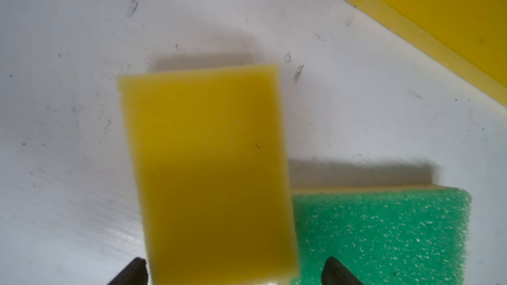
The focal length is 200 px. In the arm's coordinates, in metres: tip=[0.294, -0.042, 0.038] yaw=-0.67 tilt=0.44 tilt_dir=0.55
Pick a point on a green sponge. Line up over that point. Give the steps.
Green sponge: at (394, 232)
Going straight down, the gripper lands at: (230, 264)
Error right in the image ≈ 0.096 m
Error up in the image ≈ 0.006 m
Image right, in the arm's axes = (cos(yaw), sin(yaw)) = (cos(-0.67), sin(-0.67)) = (0.784, -0.621)
Image up, in the arm's axes = (-sin(yaw), cos(yaw)) = (0.621, 0.784)
Move = error right × image right + error up × image up = 0.096 × (0.784, -0.621) + 0.006 × (0.621, 0.784) = (0.079, -0.055) m
New position = tip + move = (0.294, -0.042) + (0.079, -0.055) = (0.373, -0.097) m
Length of the move = √(0.079² + (-0.055)²) = 0.096 m
Lined up before moving (within 0.02 m)? 0.096 ≥ 0.02, so no
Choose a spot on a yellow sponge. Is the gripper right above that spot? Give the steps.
Yellow sponge: at (211, 158)
Going straight down, the gripper lands at: (230, 264)
Error right in the image ≈ -0.009 m
Error up in the image ≈ 0.048 m
Image right, in the arm's axes = (cos(yaw), sin(yaw)) = (cos(-0.67), sin(-0.67)) = (0.784, -0.621)
Image up, in the arm's axes = (-sin(yaw), cos(yaw)) = (0.621, 0.784)
Move = error right × image right + error up × image up = -0.009 × (0.784, -0.621) + 0.048 × (0.621, 0.784) = (0.023, 0.043) m
New position = tip + move = (0.294, -0.042) + (0.023, 0.043) = (0.317, 0.001) m
Length of the move = √(0.023² + 0.043²) = 0.049 m
Lined up (within 0.02 m)? 0.049 ≥ 0.02, so no
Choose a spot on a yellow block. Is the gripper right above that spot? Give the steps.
Yellow block: at (458, 15)
Going straight down, the gripper lands at: (230, 264)
Error right in the image ≈ 0.141 m
Error up in the image ≈ 0.125 m
Image right, in the arm's axes = (cos(yaw), sin(yaw)) = (cos(-0.67), sin(-0.67)) = (0.784, -0.621)
Image up, in the arm's axes = (-sin(yaw), cos(yaw)) = (0.621, 0.784)
Move = error right × image right + error up × image up = 0.141 × (0.784, -0.621) + 0.125 × (0.621, 0.784) = (0.188, 0.010) m
New position = tip + move = (0.294, -0.042) + (0.188, 0.010) = (0.482, -0.032) m
Length of the move = √(0.188² + 0.010²) = 0.188 m
Lined up (within 0.02 m)? 0.188 ≥ 0.02, so no
